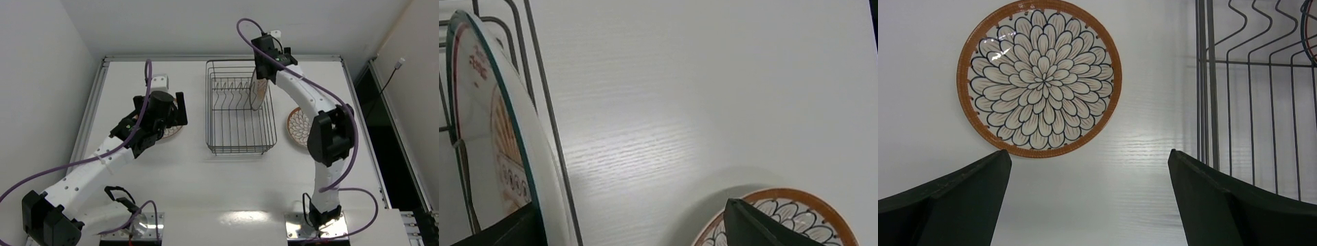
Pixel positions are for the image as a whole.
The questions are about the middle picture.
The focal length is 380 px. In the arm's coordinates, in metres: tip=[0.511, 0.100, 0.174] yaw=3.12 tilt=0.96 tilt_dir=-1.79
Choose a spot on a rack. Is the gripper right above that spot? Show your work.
Rack: at (550, 112)
Going straight down, the gripper lands at: (580, 194)
Error right in the image ≈ -0.025 m
Error up in the image ≈ 0.068 m
Image right, in the arm's axes = (cos(yaw), sin(yaw)) = (cos(3.12), sin(3.12)) = (-1.000, 0.022)
Image up, in the arm's axes = (-sin(yaw), cos(yaw)) = (-0.022, -1.000)
Move = error right × image right + error up × image up = -0.025 × (-1.000, 0.022) + 0.068 × (-0.022, -1.000) = (0.024, -0.069) m
New position = tip + move = (0.511, 0.100) + (0.024, -0.069) = (0.535, 0.031) m
Length of the move = √(0.024² + (-0.069)²) = 0.073 m
Lined up (within 0.02 m)? 0.073 ≥ 0.02, so no
